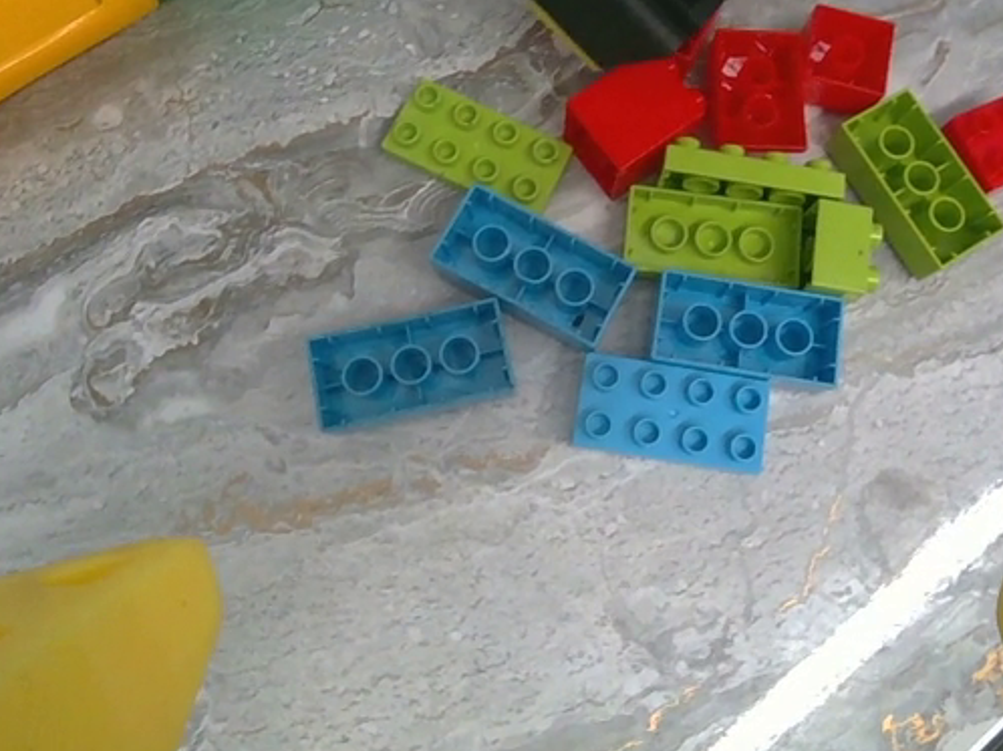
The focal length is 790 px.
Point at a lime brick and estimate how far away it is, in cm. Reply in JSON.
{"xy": [446, 133], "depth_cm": 29.1}
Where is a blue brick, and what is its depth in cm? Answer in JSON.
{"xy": [659, 411], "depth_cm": 26.3}
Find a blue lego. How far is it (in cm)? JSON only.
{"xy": [436, 361], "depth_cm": 26.2}
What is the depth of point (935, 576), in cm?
27.6
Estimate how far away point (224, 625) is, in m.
0.26
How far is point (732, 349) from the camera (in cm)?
27.3
